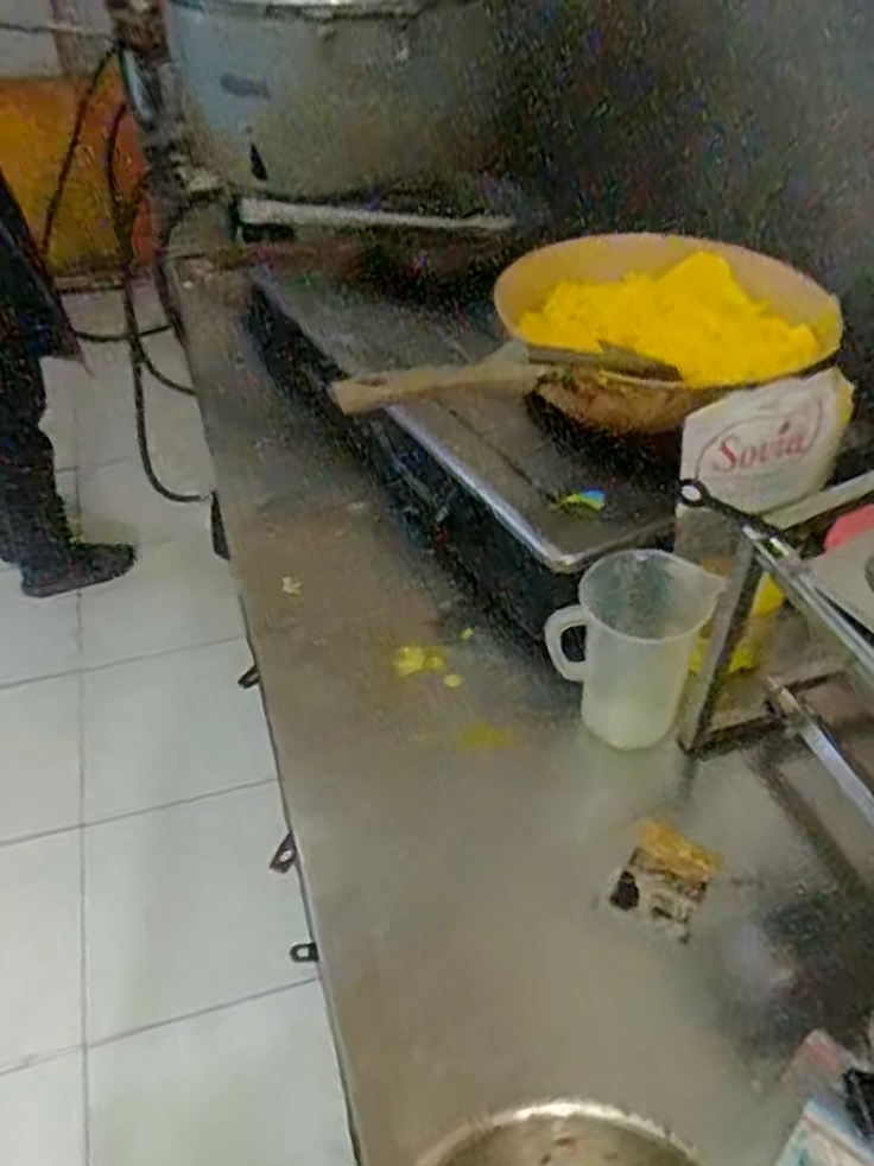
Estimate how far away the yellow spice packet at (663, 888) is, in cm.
65.0
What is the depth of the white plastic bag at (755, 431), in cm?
66.7
